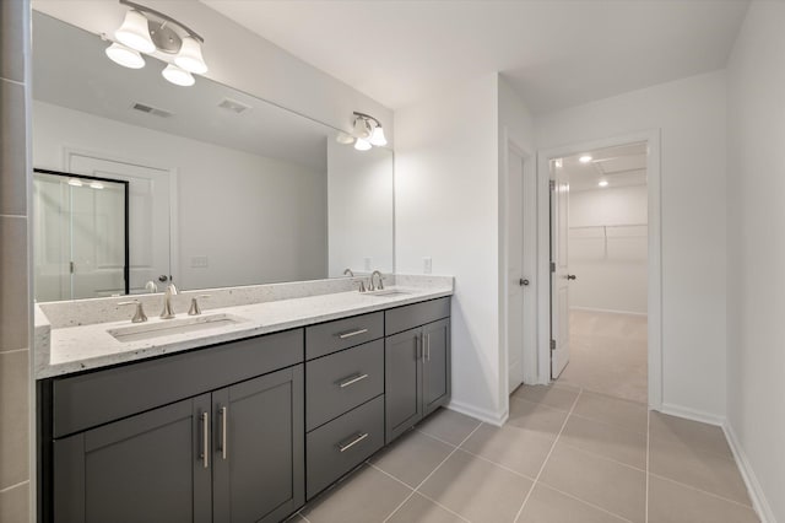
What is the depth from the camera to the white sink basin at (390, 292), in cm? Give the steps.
Opposite edges: (365, 294), (410, 291)
Physical size across the view ~ 34.5 cm
Apparent size = sqrt((410 - 365)**2 + (294 - 291)**2) = 45 px
Focal length ~ 330 px
Depth = focal length * physical size / apparent size = 330 * 34.5 / 45 = 253.0 cm
